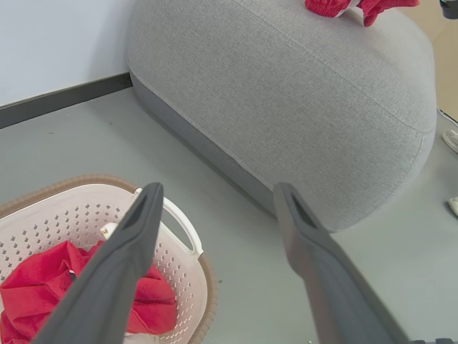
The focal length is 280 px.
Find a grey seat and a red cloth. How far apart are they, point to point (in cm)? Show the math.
Grey seat: at (292, 91), depth ≈ 40.7 cm
Red cloth: at (34, 287), depth ≈ 33.2 cm
Difference in the image plane ≈ 41.0 cm
Depth difference = 40.7 − 33.2 = 7.5 cm
Total distance = √(difference in the image plane² + depth difference²) = √(41.0² + 7.5²) = 41.7 cm
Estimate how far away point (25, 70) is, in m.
0.466
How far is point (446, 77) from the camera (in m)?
1.587
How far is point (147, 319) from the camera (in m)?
0.322
